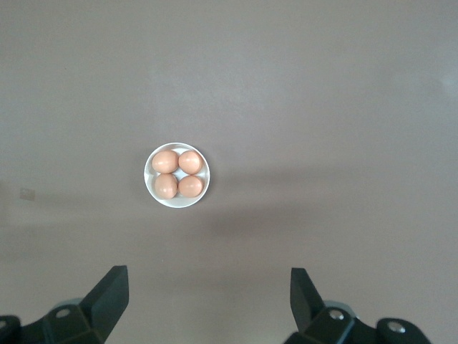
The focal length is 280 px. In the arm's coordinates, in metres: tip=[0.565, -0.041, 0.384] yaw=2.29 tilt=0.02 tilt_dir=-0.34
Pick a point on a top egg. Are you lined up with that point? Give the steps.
Top egg: pixel (189, 161)
Going straight down, the gripper lands at: (226, 178)
Gap right in the picture ≈ -0.064 m
Gap up in the picture ≈ 0.040 m
Picture right, in the arm's axes = (cos(yaw), sin(yaw)) = (cos(2.29), sin(2.29)) = (-0.659, 0.752)
Picture up, in the arm's axes = (-sin(yaw), cos(yaw)) = (-0.752, -0.659)
Move = gap right × picture right + gap up × picture up = -0.064 × (-0.659, 0.752) + 0.040 × (-0.752, -0.659) = (0.012, -0.074) m
Goal = tip + move = (0.565, -0.041) + (0.012, -0.074) = (0.577, -0.115) m
Length of the move = √(0.012² + (-0.074)²) = 0.075 m
Lined up (within 0.02 m)? 0.075 ≥ 0.02, so no
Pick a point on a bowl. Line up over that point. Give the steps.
Bowl: pixel (179, 201)
Going straight down, the gripper lands at: (226, 178)
Gap right in the picture ≈ -0.089 m
Gap up in the picture ≈ -0.036 m
Picture right, in the arm's axes = (cos(yaw), sin(yaw)) = (cos(2.29), sin(2.29)) = (-0.659, 0.752)
Picture up, in the arm's axes = (-sin(yaw), cos(yaw)) = (-0.752, -0.659)
Move = gap right × picture right + gap up × picture up = -0.089 × (-0.659, 0.752) + (-0.036) × (-0.752, -0.659) = (0.086, -0.043) m
Goal = tip + move = (0.565, -0.041) + (0.086, -0.043) = (0.651, -0.084) m
Length of the move = √(0.086² + (-0.043)²) = 0.096 m
Lined up before the move (within 0.02 m)? 0.096 ≥ 0.02, so no
